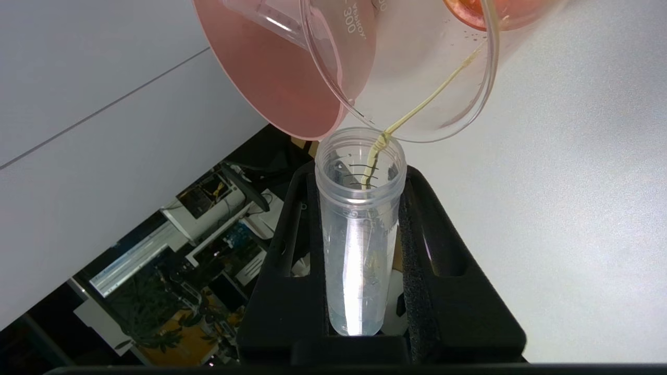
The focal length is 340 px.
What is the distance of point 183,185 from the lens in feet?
2.37

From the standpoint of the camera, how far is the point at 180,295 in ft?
8.59

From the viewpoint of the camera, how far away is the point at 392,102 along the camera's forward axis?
0.959 ft

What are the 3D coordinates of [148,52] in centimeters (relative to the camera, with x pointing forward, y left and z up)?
(35.0, 19.1, 13.9)

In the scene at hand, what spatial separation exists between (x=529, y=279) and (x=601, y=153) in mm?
161

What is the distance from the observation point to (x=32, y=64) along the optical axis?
26.4 centimetres

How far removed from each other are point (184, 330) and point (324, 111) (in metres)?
2.90

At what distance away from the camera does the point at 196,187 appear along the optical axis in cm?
247.0

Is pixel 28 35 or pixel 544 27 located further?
pixel 28 35

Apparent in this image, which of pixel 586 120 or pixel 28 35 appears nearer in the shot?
pixel 586 120

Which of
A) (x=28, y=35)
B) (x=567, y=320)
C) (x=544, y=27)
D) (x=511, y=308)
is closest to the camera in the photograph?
(x=544, y=27)

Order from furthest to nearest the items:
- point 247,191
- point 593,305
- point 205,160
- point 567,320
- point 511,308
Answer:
point 247,191, point 205,160, point 511,308, point 567,320, point 593,305

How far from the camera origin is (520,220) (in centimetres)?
27.4

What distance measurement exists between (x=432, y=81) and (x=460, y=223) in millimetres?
151

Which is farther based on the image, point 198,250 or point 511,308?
point 198,250

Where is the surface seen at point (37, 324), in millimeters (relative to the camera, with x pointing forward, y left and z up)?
(2522, 2213, -1058)

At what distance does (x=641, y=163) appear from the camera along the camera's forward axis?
0.18 metres

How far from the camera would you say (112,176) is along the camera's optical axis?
1.553 feet

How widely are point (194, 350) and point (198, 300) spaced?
417 mm

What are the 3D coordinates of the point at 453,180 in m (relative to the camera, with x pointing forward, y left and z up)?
(0.301, -0.110, 0.004)

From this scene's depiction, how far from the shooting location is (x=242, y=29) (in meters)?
0.28

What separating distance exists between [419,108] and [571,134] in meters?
0.11

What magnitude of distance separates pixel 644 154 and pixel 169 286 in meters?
2.92
